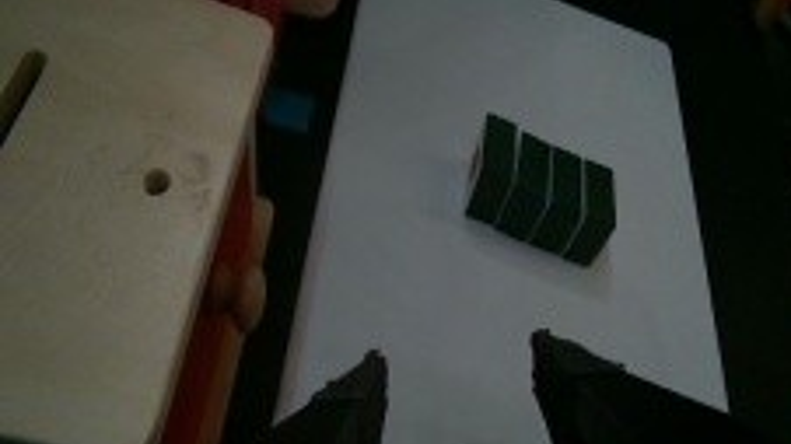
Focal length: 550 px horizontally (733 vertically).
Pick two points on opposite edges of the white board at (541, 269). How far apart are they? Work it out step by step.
Physical size ≈ 27.5 cm
Opposite edges: (312, 224), (707, 303)
Size in the image = sqrt((707 - 312)^2 + (303 - 224)^2) = 403 px
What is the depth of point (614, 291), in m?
0.365
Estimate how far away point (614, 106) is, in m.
0.441
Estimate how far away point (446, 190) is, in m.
0.357
